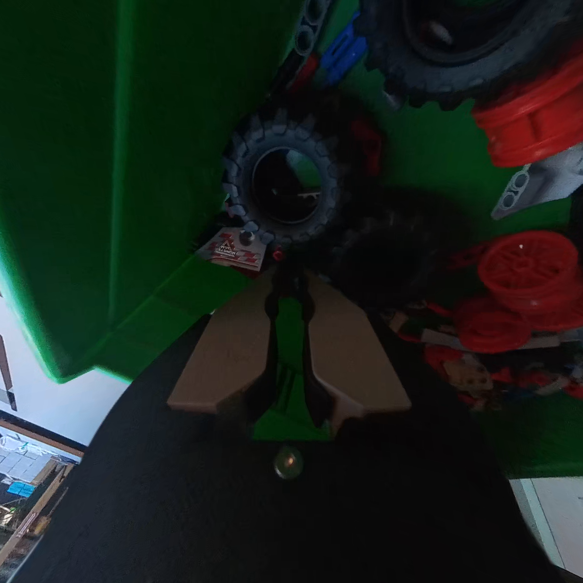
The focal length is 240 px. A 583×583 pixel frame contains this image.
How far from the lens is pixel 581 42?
6.3 cm

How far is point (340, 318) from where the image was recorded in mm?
93

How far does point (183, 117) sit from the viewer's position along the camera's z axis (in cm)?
6.8

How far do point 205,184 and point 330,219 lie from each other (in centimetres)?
5.4

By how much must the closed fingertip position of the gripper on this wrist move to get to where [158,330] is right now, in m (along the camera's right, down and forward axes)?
(-0.064, 0.034, -0.033)

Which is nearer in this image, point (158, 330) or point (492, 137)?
point (492, 137)

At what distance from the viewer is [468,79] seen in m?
0.07

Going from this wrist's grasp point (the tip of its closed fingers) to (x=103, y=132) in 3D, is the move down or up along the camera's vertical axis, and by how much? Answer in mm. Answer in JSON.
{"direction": "up", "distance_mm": 19}

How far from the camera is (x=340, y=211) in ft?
0.33

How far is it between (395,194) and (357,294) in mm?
52

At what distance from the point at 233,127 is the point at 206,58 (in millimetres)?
30

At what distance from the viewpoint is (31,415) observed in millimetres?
878

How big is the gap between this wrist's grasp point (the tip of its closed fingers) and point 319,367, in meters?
0.09

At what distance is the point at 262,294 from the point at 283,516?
7.5 cm

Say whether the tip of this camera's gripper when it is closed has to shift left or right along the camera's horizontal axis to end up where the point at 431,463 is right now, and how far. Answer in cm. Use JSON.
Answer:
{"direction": "right", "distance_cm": 3.1}

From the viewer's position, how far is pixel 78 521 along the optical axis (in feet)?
0.15

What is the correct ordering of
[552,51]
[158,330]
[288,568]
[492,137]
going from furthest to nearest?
[158,330], [492,137], [552,51], [288,568]

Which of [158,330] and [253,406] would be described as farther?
[158,330]

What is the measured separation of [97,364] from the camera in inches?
4.00

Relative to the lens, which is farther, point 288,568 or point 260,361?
point 260,361

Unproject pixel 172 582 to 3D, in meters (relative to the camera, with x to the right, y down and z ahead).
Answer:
(-0.018, 0.044, 0.037)

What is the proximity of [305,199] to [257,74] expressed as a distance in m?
0.05

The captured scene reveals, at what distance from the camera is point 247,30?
6.9cm

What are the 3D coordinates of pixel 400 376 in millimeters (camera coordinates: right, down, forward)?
(32, 25, 72)

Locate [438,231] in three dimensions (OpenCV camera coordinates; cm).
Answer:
(6.4, -2.6, 10.6)

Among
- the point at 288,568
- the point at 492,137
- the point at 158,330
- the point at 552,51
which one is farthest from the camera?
the point at 158,330

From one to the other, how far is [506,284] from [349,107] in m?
0.10
